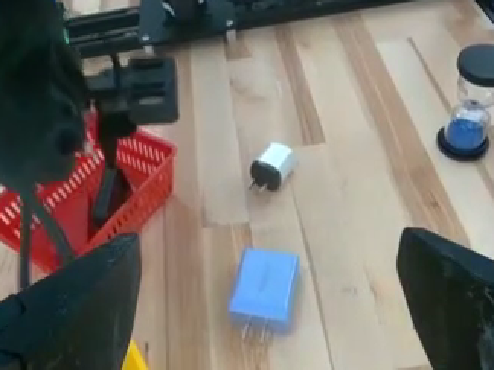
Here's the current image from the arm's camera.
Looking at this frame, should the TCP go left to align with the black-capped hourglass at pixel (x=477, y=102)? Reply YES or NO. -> NO.
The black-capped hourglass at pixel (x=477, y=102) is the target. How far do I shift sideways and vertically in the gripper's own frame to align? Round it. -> Right by 20cm / down by 4cm.
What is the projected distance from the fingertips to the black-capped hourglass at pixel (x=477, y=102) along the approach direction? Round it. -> Approx. 32cm.
